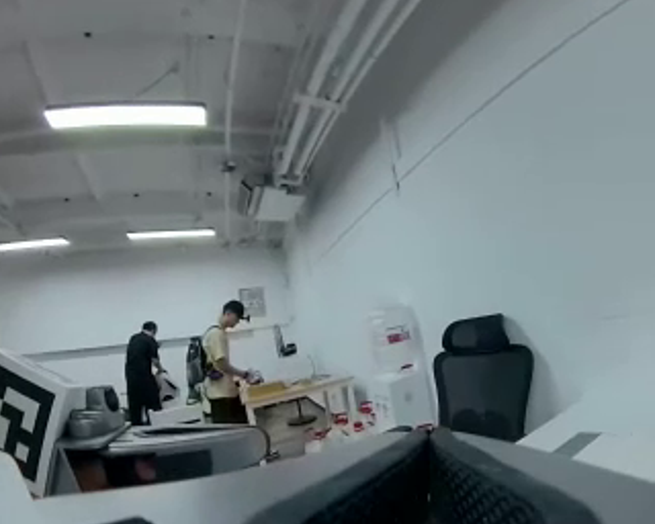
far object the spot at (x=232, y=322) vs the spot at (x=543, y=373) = the spot at (x=232, y=322)
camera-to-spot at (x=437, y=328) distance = 1.67 m
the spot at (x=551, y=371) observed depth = 0.94 m
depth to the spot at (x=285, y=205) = 3.89 m
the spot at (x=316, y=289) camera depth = 4.03 m
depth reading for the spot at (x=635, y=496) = 0.04 m
